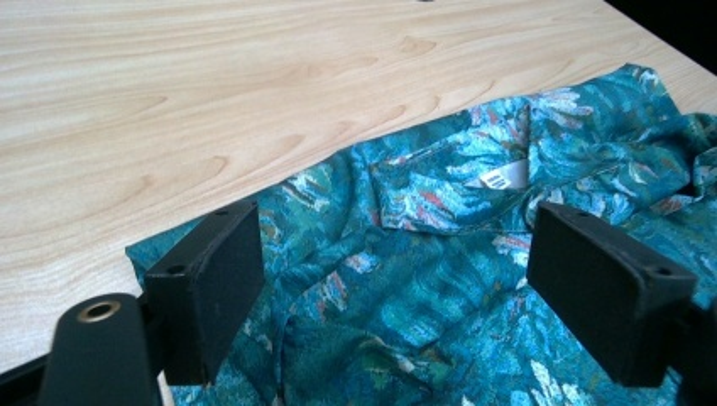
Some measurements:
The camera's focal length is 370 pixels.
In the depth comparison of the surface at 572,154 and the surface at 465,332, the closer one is the surface at 465,332.
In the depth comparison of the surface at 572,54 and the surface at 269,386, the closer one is the surface at 269,386.
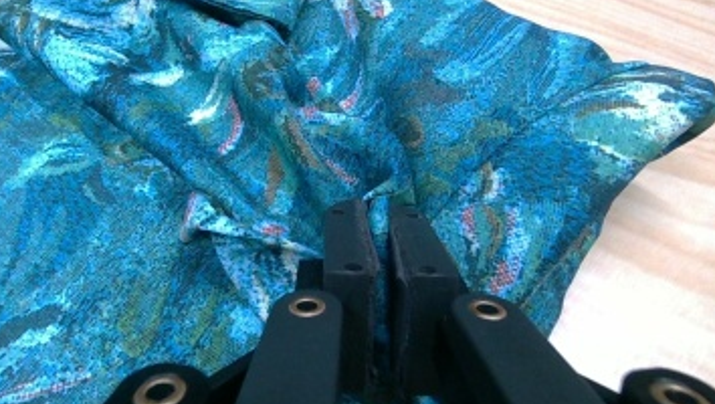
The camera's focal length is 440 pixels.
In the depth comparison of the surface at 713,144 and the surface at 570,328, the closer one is the surface at 570,328.
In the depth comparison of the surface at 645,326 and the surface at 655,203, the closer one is the surface at 645,326.
